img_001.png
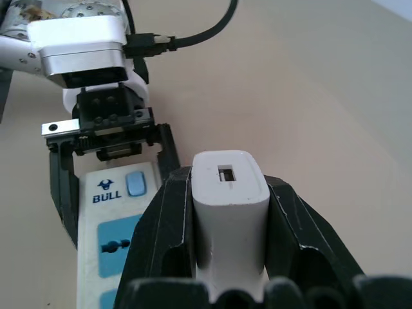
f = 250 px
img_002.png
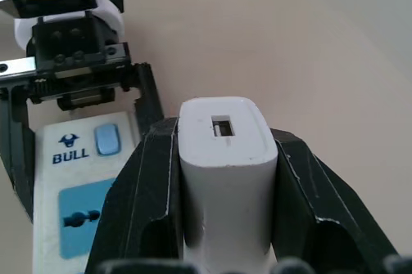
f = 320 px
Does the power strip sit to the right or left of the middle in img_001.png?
left
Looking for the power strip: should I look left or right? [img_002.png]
left
